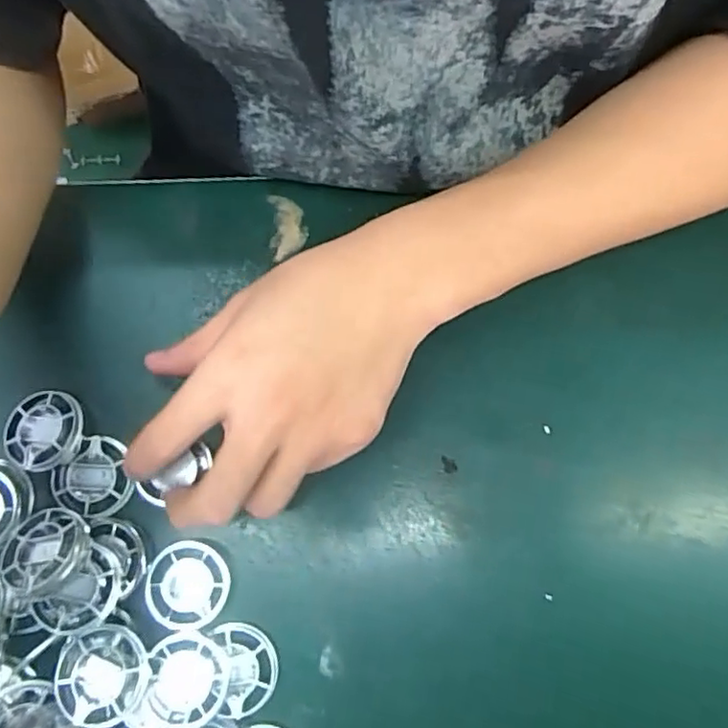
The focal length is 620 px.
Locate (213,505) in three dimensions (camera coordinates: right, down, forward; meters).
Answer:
(-0.060, 0.056, 0.248)

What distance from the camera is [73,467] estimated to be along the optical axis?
0.982 ft

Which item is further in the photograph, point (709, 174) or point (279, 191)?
point (279, 191)

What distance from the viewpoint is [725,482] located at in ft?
1.010

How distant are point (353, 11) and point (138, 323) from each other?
0.183 metres

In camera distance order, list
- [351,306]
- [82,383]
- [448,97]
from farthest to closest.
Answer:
[82,383], [448,97], [351,306]

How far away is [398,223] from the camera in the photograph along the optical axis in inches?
10.60

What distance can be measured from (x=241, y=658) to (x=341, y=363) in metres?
0.143

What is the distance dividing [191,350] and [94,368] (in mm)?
66

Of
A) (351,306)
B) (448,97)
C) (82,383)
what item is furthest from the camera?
(82,383)

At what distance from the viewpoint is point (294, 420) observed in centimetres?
25.3

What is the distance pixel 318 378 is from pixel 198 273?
11.4 cm

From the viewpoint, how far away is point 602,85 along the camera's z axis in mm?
302

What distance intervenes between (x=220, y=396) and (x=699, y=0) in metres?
0.251

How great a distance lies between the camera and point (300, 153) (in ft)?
1.036

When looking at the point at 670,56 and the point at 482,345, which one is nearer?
the point at 670,56

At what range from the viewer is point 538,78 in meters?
0.301

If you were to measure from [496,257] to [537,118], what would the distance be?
95 millimetres

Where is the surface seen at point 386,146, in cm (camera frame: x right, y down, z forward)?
(1.0, -10.1, 28.7)

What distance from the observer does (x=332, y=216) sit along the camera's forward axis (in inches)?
13.14

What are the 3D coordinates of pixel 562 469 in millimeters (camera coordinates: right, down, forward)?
(100, 54, 314)

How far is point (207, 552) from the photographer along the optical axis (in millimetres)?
290

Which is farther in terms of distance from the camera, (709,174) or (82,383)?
(82,383)
